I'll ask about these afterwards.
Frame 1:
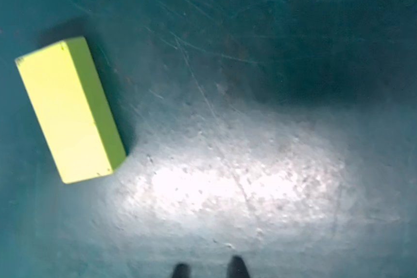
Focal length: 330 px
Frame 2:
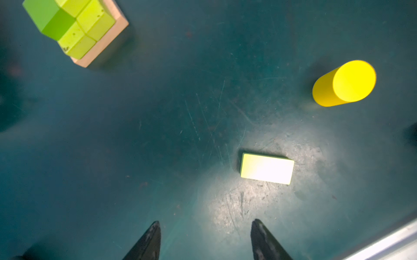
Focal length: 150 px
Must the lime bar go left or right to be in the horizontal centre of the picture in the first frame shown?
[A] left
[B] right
B
